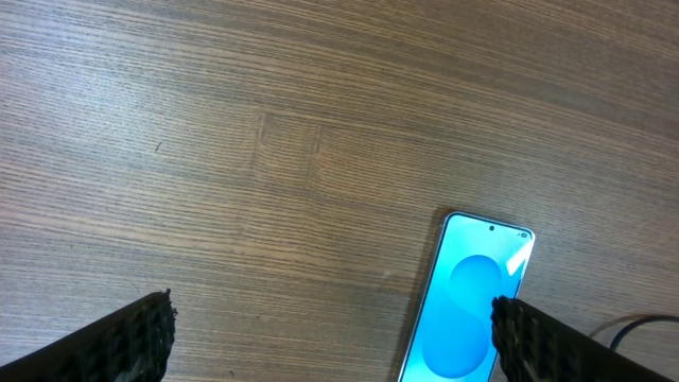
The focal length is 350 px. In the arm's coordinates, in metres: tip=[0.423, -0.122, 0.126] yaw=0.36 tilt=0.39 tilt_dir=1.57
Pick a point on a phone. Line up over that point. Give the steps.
Phone: pixel (484, 249)
Where the gripper would land: (308, 223)
Gap right in the picture ≈ 0.126 m
Gap up in the picture ≈ -0.021 m
Picture right, in the arm's axes = (cos(yaw), sin(yaw)) = (cos(0.36), sin(0.36)) = (0.936, 0.352)
Picture up, in the arm's axes = (-sin(yaw), cos(yaw)) = (-0.352, 0.936)
Move = gap right × picture right + gap up × picture up = 0.126 × (0.936, 0.352) + (-0.021) × (-0.352, 0.936) = (0.125, 0.025) m
New position = tip + move = (0.423, -0.122) + (0.125, 0.025) = (0.548, -0.097) m
Distance to move = √(0.125² + 0.025²) = 0.127 m
Already lined up (within 0.02 m)? 0.127 ≥ 0.02, so no
